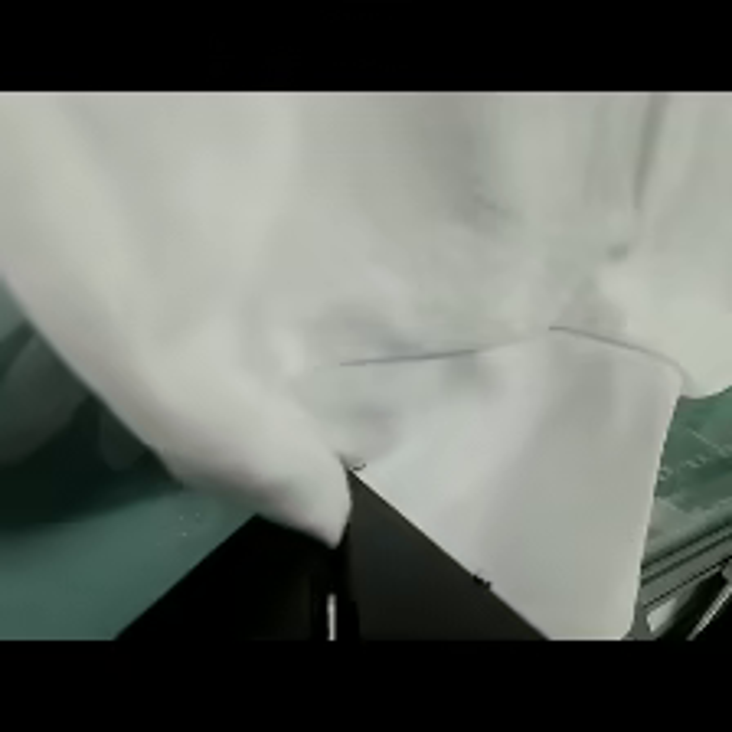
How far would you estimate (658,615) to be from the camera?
48.4cm

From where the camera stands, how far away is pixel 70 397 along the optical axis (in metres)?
0.13

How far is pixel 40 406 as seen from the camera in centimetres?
12.4

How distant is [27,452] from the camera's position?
12.7 centimetres

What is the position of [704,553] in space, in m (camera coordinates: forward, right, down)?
(0.448, 0.207, 0.100)

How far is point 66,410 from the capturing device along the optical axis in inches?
5.00

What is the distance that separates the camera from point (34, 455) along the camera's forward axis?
0.13m

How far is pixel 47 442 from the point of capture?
0.13m

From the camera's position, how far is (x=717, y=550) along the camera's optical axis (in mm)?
456

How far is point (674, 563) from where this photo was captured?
0.43m
